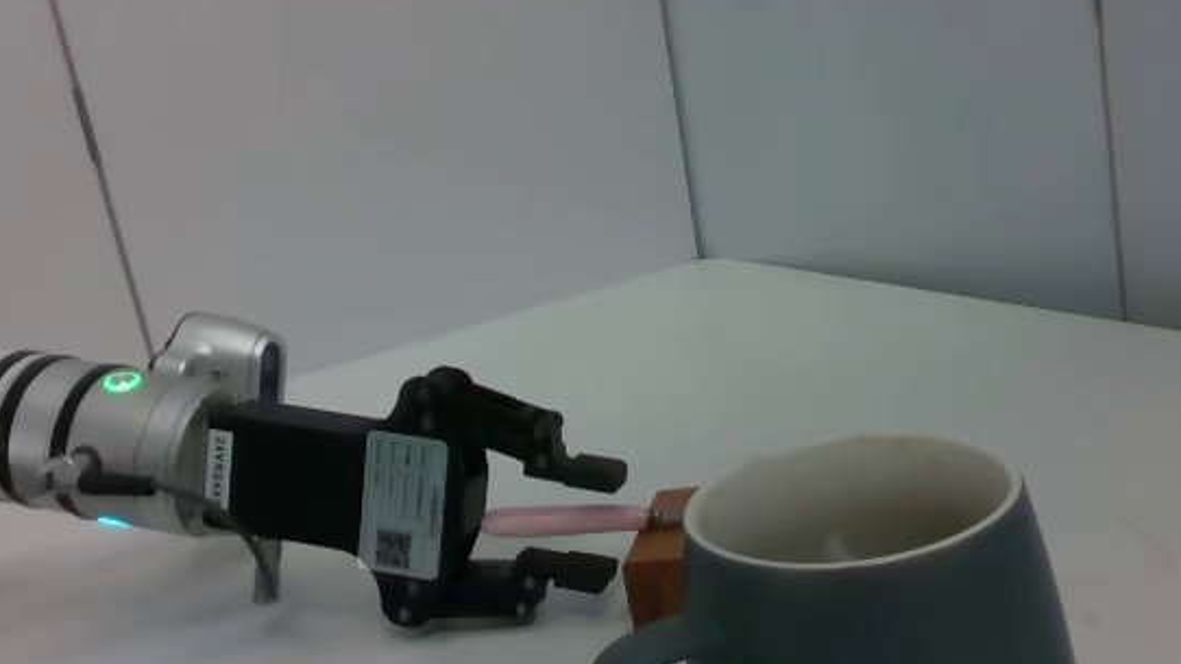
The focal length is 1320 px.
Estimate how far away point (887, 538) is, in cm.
33.6
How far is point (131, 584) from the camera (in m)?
0.568
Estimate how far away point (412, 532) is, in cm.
45.5
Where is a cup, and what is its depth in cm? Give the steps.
Pixel: (870, 630)
Edge pixels: (622, 640), (1068, 640)
Span in pixels = 1068 - 622 = 446 px
Physical span: about 10.1 cm
Depth = focal length * physical span / span in pixels = 1320 * 10.1 / 446 = 29.9 cm
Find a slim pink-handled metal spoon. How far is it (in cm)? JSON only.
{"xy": [528, 521], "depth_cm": 45.4}
